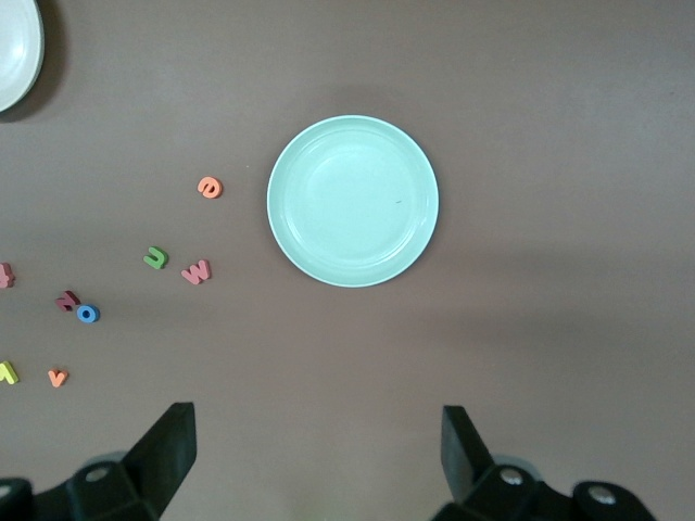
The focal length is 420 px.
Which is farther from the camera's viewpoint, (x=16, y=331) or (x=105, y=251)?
(x=16, y=331)

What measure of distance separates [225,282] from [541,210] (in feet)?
1.324

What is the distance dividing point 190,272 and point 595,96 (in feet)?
1.730

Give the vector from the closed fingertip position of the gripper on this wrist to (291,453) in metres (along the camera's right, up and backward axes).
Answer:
(-0.074, -0.216, -0.441)

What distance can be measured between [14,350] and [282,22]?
22.54 inches

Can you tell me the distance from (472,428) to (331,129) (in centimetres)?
40.8

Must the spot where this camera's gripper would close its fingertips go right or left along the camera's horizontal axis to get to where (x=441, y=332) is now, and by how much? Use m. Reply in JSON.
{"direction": "right", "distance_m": 0.129}

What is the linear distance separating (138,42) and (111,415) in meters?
0.503

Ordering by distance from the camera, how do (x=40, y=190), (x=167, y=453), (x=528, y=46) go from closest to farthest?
1. (x=167, y=453)
2. (x=528, y=46)
3. (x=40, y=190)

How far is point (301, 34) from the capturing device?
1.536 ft

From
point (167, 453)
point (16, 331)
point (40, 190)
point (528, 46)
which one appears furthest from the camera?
point (16, 331)

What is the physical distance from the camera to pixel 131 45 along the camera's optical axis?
1.577 ft

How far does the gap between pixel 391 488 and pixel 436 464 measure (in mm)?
78

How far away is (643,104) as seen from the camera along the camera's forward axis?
467 millimetres

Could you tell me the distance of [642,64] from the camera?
45.7cm

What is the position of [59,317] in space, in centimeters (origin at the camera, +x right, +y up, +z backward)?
(-40.0, -7.6, -57.2)

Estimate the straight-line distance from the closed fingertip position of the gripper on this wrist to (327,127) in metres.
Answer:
0.375

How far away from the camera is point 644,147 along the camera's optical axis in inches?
18.79

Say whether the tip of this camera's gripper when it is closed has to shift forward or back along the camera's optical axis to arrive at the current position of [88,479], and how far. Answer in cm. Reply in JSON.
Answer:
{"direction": "back", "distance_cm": 6.1}

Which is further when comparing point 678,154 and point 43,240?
point 43,240

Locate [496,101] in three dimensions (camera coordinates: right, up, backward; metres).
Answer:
(0.166, 0.183, -0.474)

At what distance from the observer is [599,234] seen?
0.504 m

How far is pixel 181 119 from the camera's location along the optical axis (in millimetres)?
499

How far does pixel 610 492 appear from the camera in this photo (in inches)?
3.74

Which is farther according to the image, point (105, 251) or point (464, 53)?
point (105, 251)

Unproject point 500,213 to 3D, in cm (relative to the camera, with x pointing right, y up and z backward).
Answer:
(18.0, 5.9, -50.5)

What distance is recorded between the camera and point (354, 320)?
549 mm
